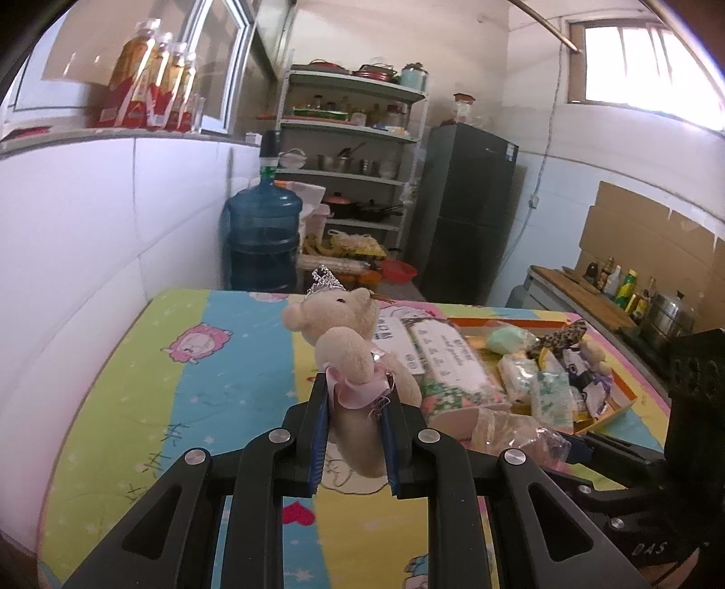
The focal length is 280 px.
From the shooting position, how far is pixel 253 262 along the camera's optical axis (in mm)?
927

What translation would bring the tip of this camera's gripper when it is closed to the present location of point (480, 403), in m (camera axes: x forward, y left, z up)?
(0.081, -0.104, -0.044)

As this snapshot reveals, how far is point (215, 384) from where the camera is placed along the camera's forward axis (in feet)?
0.835

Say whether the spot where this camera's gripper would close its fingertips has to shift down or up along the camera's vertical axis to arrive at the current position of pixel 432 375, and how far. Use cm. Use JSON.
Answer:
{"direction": "down", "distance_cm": 2.3}

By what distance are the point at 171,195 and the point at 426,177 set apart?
1.999m

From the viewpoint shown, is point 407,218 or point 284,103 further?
point 407,218

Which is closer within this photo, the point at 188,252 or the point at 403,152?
the point at 188,252

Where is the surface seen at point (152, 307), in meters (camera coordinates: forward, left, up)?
(0.345, 0.314, 0.004)

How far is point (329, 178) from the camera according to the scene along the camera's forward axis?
1.996m

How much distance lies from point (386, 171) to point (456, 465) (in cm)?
226.9

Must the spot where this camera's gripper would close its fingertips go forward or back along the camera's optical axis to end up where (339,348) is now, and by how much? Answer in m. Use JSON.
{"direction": "back", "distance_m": 0.023}

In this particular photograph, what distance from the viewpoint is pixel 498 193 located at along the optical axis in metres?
1.779

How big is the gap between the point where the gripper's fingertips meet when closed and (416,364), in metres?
0.111

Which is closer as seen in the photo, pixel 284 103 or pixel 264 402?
pixel 264 402

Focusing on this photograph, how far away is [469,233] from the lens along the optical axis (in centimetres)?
193.0

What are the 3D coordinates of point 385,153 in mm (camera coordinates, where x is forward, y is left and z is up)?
(1996, -228, 1260)

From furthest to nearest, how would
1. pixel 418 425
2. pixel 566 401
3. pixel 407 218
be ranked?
pixel 407 218 → pixel 566 401 → pixel 418 425

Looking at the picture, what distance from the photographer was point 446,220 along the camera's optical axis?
6.074 feet

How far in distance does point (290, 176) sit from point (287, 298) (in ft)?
5.732

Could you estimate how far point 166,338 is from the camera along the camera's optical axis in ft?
0.971

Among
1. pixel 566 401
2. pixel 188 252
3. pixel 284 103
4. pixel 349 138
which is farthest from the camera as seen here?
pixel 349 138

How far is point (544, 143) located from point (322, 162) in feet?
5.630

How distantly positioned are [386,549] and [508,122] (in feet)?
9.323

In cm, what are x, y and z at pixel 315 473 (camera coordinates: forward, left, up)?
(6.9, 1.2, -4.6)

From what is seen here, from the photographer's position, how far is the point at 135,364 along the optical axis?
0.247 m

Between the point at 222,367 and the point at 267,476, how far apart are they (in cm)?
25.0

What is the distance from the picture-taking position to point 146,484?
141 millimetres
